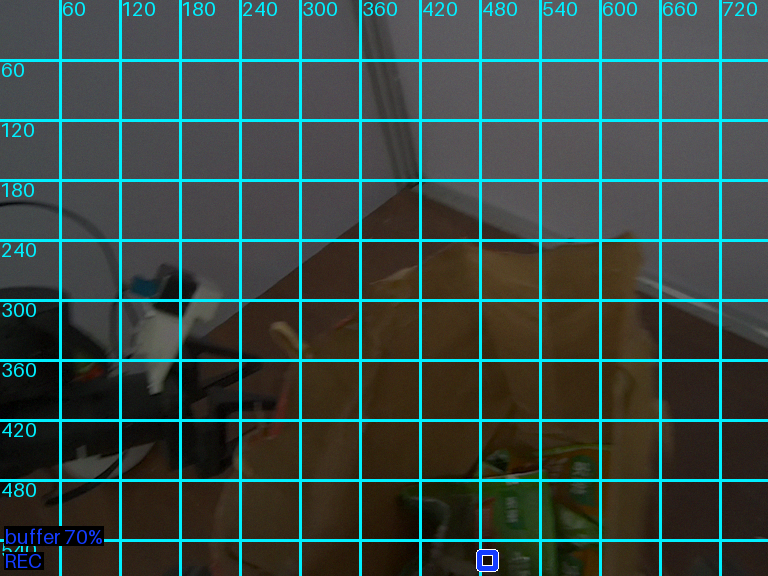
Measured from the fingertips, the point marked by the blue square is 329 mm away.
